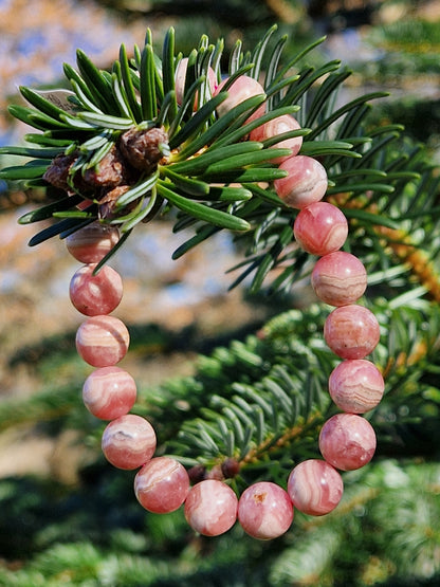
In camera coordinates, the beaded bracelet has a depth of 12.9 centimetres.
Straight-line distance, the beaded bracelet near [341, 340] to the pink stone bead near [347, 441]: 1.5 centimetres.
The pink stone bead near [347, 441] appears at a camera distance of 12.4 centimetres.
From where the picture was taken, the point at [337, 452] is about 12.5 centimetres away.
